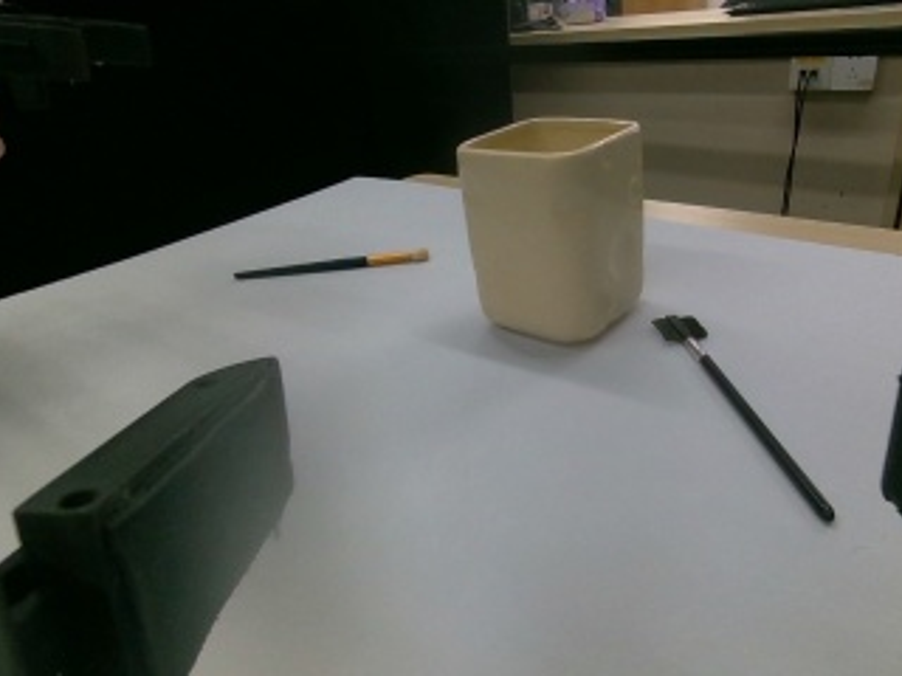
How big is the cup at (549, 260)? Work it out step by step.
True size: about 13.5 cm
Edge pixels: (549, 119), (549, 339)
Apparent size = 339 - 119 = 220 px
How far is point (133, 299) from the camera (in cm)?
47.8
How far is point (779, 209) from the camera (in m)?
1.493
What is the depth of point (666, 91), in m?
1.515
